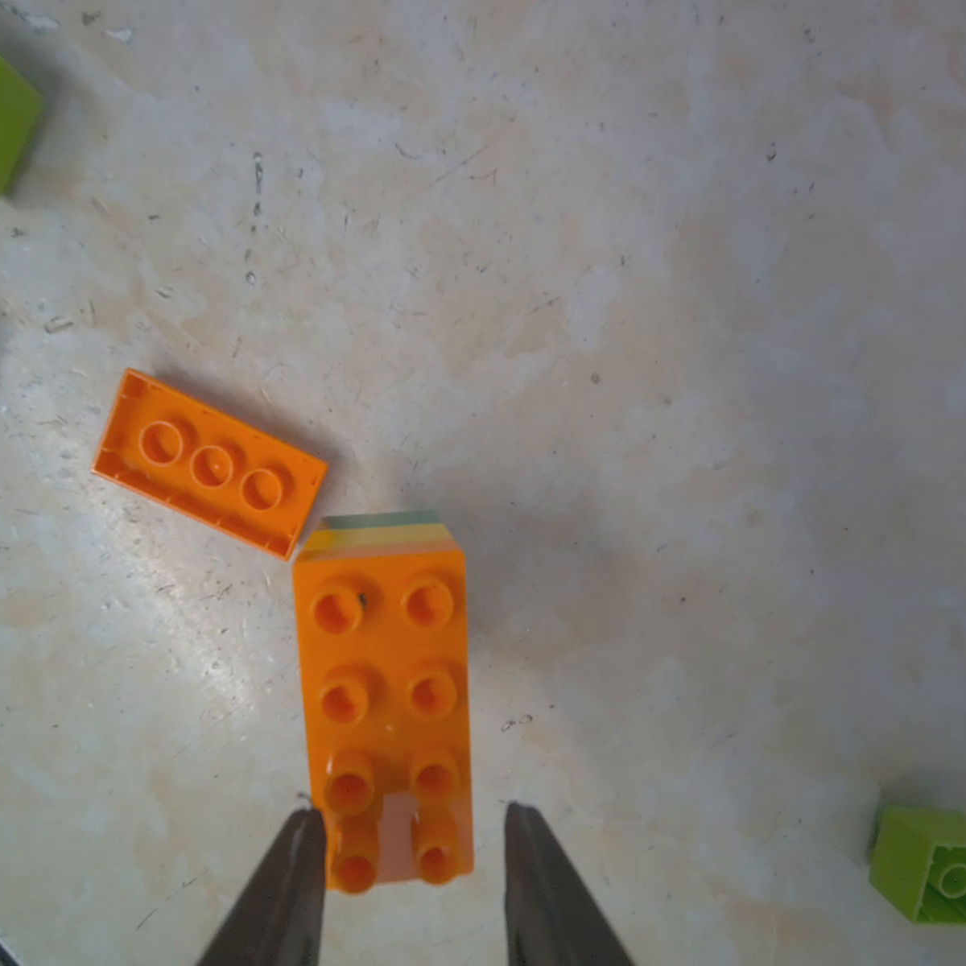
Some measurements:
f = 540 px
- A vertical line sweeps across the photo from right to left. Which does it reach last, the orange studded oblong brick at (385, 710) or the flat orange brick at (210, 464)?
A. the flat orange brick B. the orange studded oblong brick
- A
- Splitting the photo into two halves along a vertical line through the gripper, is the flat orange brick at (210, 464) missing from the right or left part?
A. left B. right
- B
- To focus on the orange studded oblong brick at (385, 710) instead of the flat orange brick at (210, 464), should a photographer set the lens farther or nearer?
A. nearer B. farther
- A
